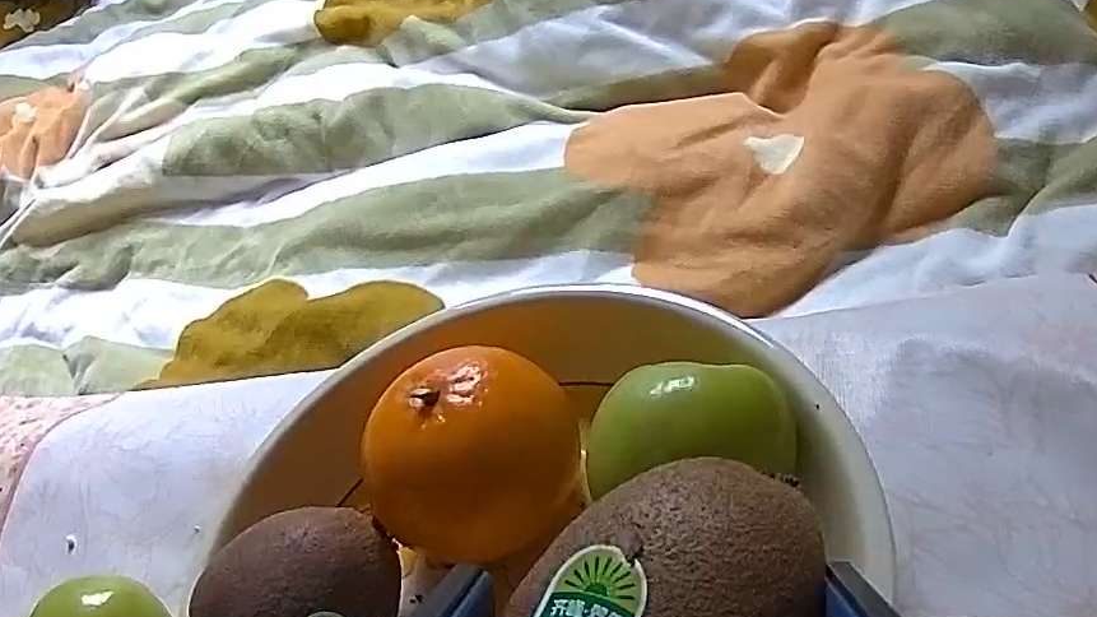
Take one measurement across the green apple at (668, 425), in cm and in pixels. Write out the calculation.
True size ≈ 5.1 cm
Edge pixels: (587, 435), (791, 411)
Size in pixels = √((791 − 587)² + (435 − 411)²) = 205 px
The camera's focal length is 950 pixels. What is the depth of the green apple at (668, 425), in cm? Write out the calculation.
Distance from the camera = focal length × true size / size in pixels = 950 × 5.1 / 205 = 23.6 cm
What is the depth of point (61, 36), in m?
1.156
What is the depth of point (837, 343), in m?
0.300
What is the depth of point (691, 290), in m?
0.565
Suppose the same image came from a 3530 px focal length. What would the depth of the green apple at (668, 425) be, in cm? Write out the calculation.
Distance from the camera = focal length × true size / size in pixels = 3530 × 5.1 / 205 = 87.8 cm
